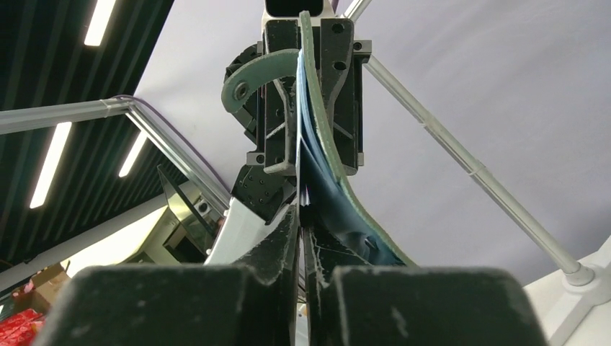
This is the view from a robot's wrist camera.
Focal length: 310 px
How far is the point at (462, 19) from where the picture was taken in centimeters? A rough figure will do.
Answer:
51 centimeters
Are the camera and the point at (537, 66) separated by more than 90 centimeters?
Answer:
No
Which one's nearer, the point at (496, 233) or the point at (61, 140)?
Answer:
The point at (496, 233)
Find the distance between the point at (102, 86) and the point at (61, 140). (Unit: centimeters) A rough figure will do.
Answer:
52 centimeters
